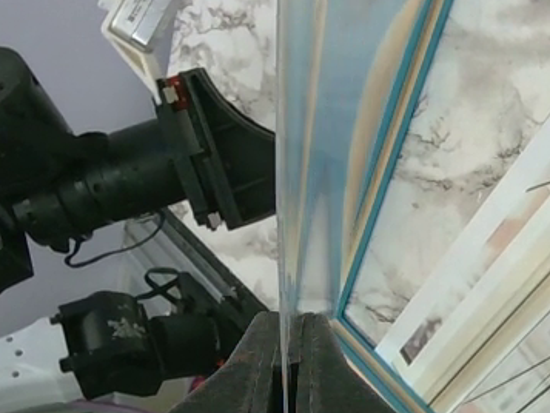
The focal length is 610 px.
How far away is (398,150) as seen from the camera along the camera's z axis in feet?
1.306

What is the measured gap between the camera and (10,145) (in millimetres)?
336

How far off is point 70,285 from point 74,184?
49.3cm

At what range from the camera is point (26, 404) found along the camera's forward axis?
497 mm

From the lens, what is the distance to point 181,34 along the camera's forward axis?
69.4 centimetres

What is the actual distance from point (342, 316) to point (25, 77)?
10.19 inches

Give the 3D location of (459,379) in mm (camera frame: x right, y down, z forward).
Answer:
(109, 102, 343)

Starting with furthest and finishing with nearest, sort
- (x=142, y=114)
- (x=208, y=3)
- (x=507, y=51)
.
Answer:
(x=142, y=114) > (x=208, y=3) > (x=507, y=51)

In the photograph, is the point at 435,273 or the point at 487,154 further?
the point at 435,273

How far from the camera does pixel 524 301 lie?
307 millimetres

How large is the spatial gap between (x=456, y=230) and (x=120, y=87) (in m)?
0.531

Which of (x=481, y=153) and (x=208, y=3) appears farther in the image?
(x=208, y=3)

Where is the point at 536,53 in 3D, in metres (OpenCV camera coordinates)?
(0.137, -0.080, 0.312)

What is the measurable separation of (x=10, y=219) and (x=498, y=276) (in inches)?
11.53

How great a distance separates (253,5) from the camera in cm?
56.2

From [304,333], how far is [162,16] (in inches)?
11.28

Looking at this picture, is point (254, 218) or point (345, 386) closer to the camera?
point (345, 386)

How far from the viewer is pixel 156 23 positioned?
1.193 ft

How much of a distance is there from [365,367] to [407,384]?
3.6cm

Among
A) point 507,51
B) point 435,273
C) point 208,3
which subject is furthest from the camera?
point 208,3

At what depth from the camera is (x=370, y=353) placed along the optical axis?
41.2cm

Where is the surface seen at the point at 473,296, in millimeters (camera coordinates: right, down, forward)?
(114, 52, 336)

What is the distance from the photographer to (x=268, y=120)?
1.757ft
